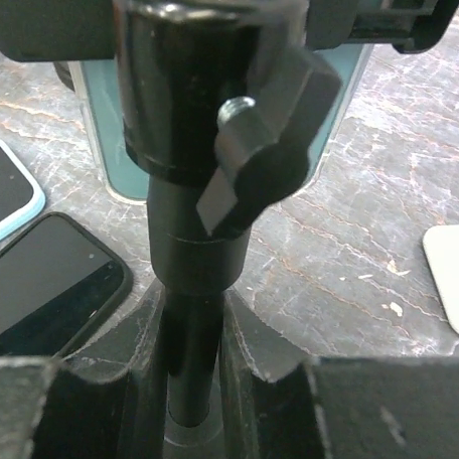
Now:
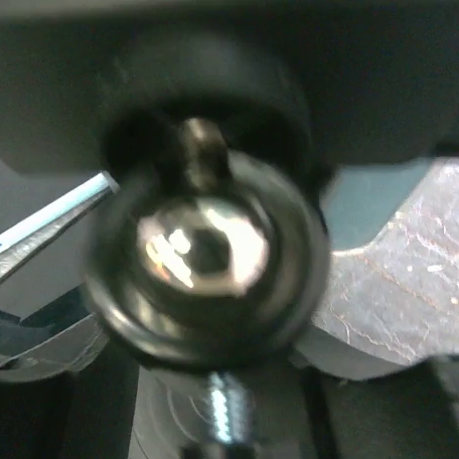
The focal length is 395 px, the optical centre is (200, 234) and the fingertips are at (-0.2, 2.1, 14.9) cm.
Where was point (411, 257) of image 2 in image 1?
[343, 266]
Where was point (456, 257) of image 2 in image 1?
[384, 263]
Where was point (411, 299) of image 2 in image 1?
[345, 308]
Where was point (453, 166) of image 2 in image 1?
[374, 176]
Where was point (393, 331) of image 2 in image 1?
[330, 341]
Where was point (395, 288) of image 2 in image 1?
[330, 298]
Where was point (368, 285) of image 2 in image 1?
[305, 298]
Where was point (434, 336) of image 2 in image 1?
[369, 343]
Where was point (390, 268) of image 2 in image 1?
[324, 279]
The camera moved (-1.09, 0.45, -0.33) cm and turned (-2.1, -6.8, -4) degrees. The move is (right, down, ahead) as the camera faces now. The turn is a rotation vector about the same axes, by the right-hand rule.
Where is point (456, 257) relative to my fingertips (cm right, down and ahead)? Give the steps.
In image 1: (384, 263)
Lens distortion: small, but there's too little parallax to triangulate reliably
Depth ≈ 21.7 cm
Right of the camera = (x - centre x) × depth / focal length = (456 - 200) × 21.7 / 395 = 14.1 cm
Down from the camera = (y - centre y) × depth / focal length = (257 - 234) × 21.7 / 395 = 1.3 cm
Offset = (right, down, depth) - fingertips = (14.1, 1.3, 21.7) - (-0.2, 2.1, 14.9) = (14.3, -0.8, 6.8) cm
Between the fingers? no
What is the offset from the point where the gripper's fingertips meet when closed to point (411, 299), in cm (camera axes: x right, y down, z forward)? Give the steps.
In image 1: (345, 308)
Lens distortion: small
Corrected for the turn = (345, 308) rotated by (2.1, 6.8, 4) degrees = (394, 309)
Shift in x = 394 - 411 = -17 px
Pixels from centre = 394 - 200 = 194 px
Depth = (focal length × move right - pixels from centre × move ahead) / shift = (395 × (-1.09) - 194 × (-0.33)) / (-17) = (-430.55 - (-64.02)) / (-17) = -366.53 / (-17) = 21.6 cm
Right of the camera = (x - centre x) × depth / focal length = (411 - 200) × 21.6 / 395 = 11.5 cm
Down from the camera = (y - centre y) × depth / focal length = (299 - 234) × 21.6 / 395 = 3.6 cm
Offset = (right, down, depth) - fingertips = (11.5, 3.6, 21.6) - (-0.2, 2.1, 14.9) = (11.7, 1.5, 6.7) cm
Between the fingers? no
